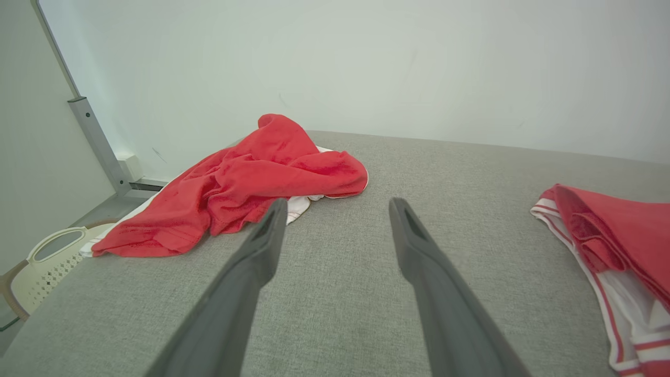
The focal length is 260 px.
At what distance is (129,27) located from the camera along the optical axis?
60.3cm

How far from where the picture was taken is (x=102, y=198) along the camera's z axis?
0.737 m

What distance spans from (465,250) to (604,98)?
0.592 m

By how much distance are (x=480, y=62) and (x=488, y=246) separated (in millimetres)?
469

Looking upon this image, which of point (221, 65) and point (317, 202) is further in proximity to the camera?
point (221, 65)

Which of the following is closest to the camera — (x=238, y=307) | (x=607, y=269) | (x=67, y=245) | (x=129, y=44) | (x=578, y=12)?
(x=238, y=307)

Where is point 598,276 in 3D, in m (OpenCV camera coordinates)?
(0.221, 0.063, 0.204)

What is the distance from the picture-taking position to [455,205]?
28.1 cm

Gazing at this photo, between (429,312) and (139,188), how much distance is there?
1.036 meters

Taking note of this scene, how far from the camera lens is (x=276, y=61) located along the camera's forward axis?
23.27 inches

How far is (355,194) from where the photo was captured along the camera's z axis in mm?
295

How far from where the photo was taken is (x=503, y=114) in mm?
566

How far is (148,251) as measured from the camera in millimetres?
247

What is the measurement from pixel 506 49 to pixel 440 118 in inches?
7.05

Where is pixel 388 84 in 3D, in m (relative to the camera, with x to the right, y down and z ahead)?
(0.118, -0.270, 0.577)

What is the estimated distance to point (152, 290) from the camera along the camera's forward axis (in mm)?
215

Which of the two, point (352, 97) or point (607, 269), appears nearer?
point (607, 269)
